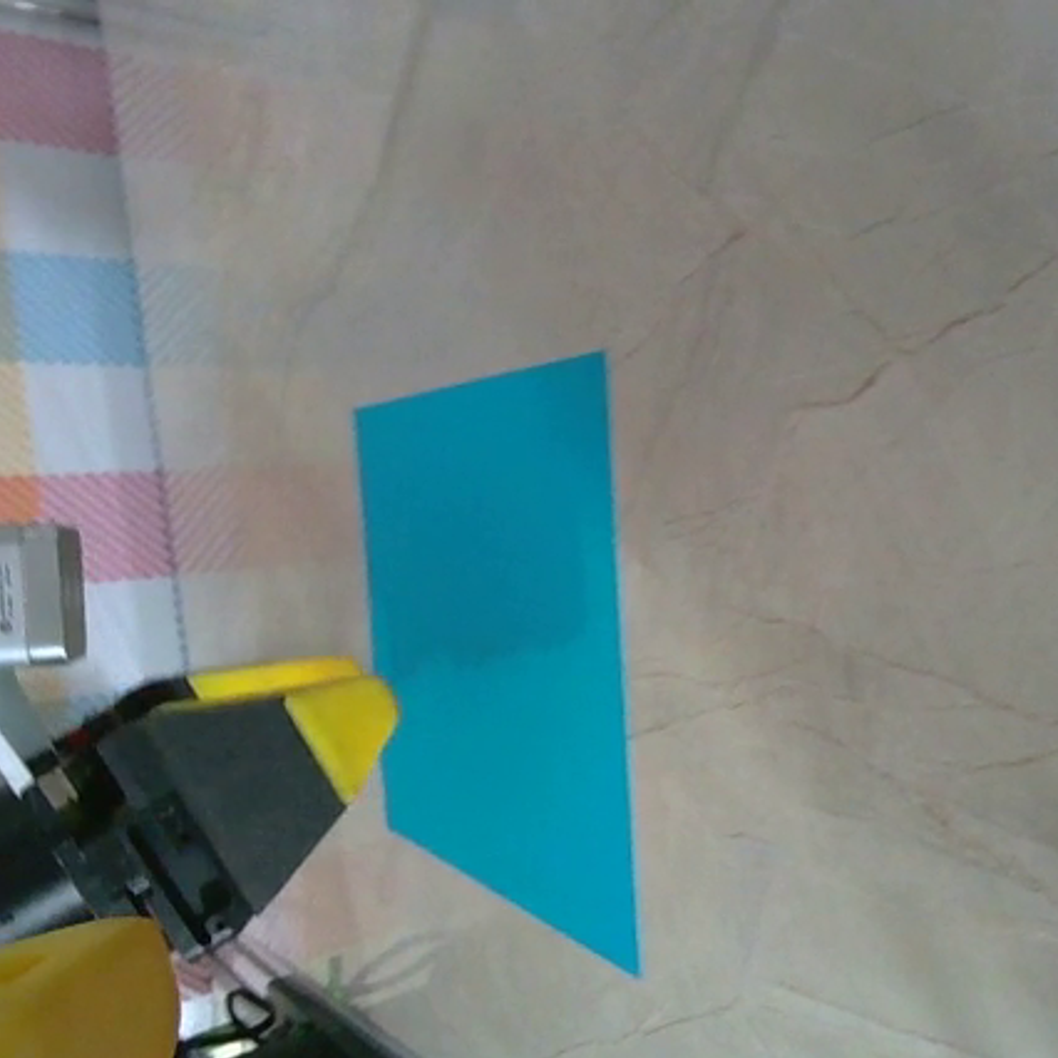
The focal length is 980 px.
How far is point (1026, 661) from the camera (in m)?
0.18
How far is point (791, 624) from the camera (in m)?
0.23
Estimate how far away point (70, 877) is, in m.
0.26
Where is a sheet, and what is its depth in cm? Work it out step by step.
Position in the image: (510, 622)
Opposite edges: (481, 380), (510, 900)
Size in pixels = √((510 − 481)² + (900 − 380)²) = 521 px
True size ≈ 18.9 cm
Depth = focal length × true size / size in pixels = 980 × 18.9 / 521 = 35.6 cm
